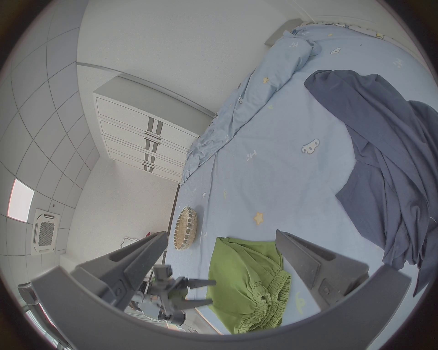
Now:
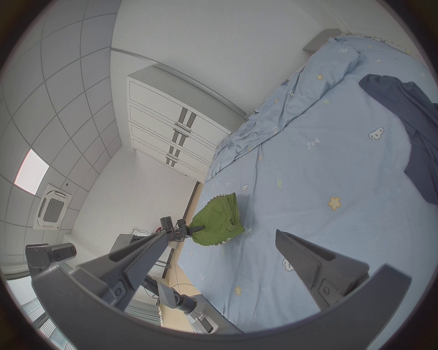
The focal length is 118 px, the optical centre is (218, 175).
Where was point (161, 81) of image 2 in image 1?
[126, 93]
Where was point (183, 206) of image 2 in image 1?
[168, 208]
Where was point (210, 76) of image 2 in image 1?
[174, 81]
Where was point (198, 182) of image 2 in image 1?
[178, 184]
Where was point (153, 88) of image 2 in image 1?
[118, 101]
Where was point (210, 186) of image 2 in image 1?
[183, 191]
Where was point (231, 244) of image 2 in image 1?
[195, 247]
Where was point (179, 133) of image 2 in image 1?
[151, 141]
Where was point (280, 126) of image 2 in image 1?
[230, 135]
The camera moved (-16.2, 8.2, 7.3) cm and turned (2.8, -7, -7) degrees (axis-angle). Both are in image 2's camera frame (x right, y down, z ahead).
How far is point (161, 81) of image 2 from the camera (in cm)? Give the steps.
Match in image 1: (126, 93)
Lens distortion: too large to triangulate
Depth ≈ 114.2 cm
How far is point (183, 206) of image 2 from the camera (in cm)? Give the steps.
Match in image 1: (168, 208)
Lens distortion: small
With the camera's turn undone = (168, 208) rotated by (-2.8, 7, 7) degrees = (180, 207)
Parallax in x = 180 − 183 = -3 px, too small to triangulate
Depth ≈ 350.1 cm
